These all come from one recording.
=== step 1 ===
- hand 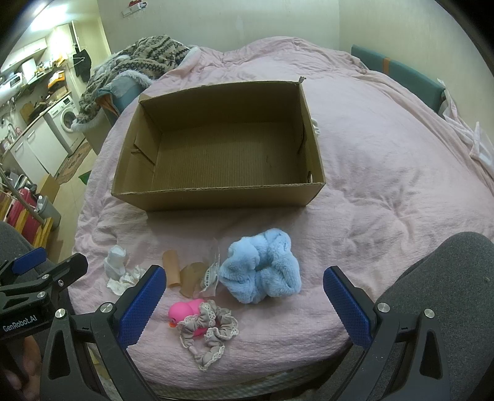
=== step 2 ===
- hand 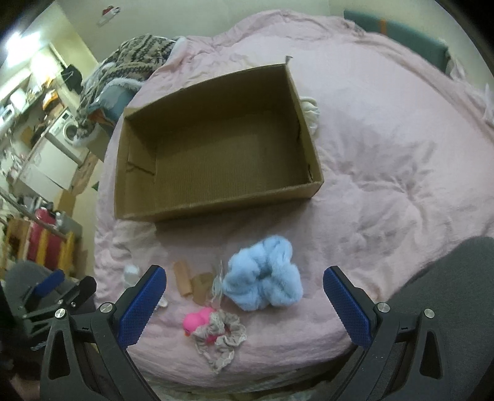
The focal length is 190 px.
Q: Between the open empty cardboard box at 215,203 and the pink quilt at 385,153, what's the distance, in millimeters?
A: 299
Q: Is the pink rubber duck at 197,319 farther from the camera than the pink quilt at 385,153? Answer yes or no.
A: No
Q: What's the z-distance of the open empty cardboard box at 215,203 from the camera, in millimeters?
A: 211
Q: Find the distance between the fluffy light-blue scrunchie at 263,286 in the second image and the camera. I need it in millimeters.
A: 190
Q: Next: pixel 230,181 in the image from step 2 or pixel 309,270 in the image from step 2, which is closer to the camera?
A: pixel 309,270 in the image from step 2
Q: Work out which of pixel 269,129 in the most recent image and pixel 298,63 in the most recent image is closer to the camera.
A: pixel 269,129 in the most recent image
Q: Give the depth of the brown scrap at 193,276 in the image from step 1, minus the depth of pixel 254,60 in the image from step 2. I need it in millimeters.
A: -372
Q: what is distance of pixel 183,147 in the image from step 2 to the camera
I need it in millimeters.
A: 336
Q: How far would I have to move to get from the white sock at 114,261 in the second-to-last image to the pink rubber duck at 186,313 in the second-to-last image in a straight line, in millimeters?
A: 133
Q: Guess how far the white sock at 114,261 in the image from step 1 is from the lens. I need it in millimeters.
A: 215
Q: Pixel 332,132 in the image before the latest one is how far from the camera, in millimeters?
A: 394
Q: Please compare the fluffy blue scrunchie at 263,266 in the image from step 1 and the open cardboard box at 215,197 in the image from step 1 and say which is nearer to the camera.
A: fluffy blue scrunchie
